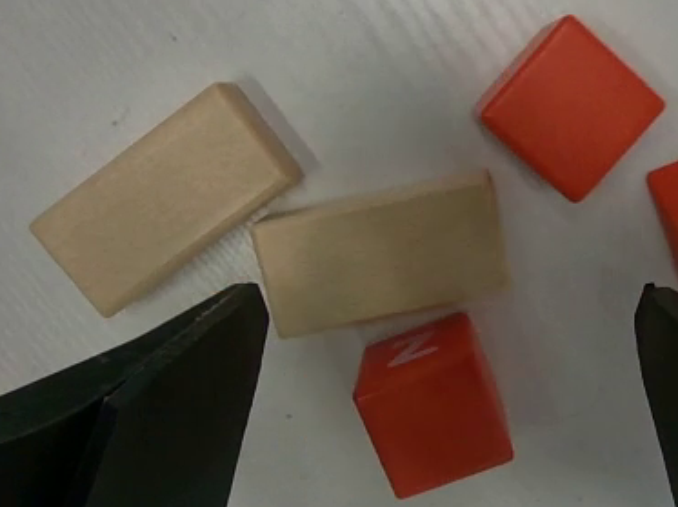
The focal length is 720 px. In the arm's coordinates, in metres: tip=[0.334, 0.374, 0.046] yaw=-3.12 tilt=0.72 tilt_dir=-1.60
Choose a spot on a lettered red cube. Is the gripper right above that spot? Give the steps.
Lettered red cube: pixel (429, 407)
Spot straight below the gripper: (443, 272)
Offset right in the image ≈ -0.005 m
Offset up in the image ≈ -0.029 m
Image right, in the arm's axes = (cos(yaw), sin(yaw)) = (cos(-3.12), sin(-3.12)) = (-1.000, -0.022)
Image up, in the arm's axes = (-sin(yaw), cos(yaw)) = (0.022, -1.000)
Move = offset right * image right + offset up * image up = -0.005 * (-1.000, -0.022) + (-0.029) * (0.022, -1.000) = (0.004, 0.029) m
New position = tip + move = (0.334, 0.374) + (0.004, 0.029) = (0.338, 0.403) m
Distance to move = sqrt(0.004^2 + 0.029^2) = 0.029 m
Lined up (within 0.02 m)? 0.029 >= 0.02, so no
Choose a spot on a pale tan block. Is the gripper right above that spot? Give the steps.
Pale tan block: pixel (188, 184)
Spot straight below the gripper: (443, 272)
Offset right in the image ≈ -0.061 m
Offset up in the image ≈ 0.022 m
Image right, in the arm's axes = (cos(yaw), sin(yaw)) = (cos(-3.12), sin(-3.12)) = (-1.000, -0.022)
Image up, in the arm's axes = (-sin(yaw), cos(yaw)) = (0.022, -1.000)
Move = offset right * image right + offset up * image up = -0.061 * (-1.000, -0.022) + 0.022 * (0.022, -1.000) = (0.061, -0.021) m
New position = tip + move = (0.334, 0.374) + (0.061, -0.021) = (0.395, 0.353) m
Distance to move = sqrt(0.061^2 + (-0.021)^2) = 0.065 m
Lined up (within 0.02 m)? 0.065 >= 0.02, so no
